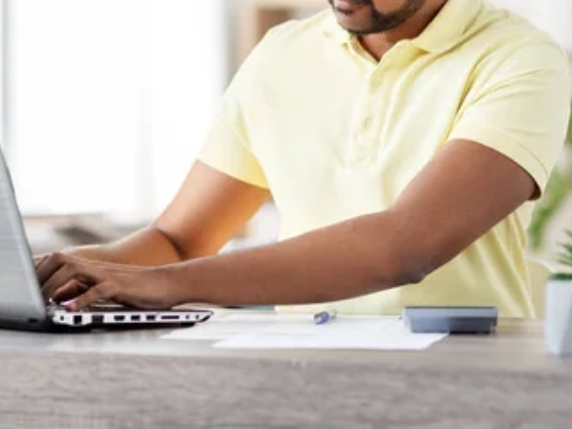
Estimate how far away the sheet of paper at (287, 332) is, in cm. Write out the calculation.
Endpoints: (164, 335), (447, 335)
True span ≈ 28.7 cm
Span in the image = 447 − 164 = 283 px
Focal length ≈ 1840 px
Depth = focal length × true span / span in the image = 1840 × 28.7 / 283 = 186.6 cm
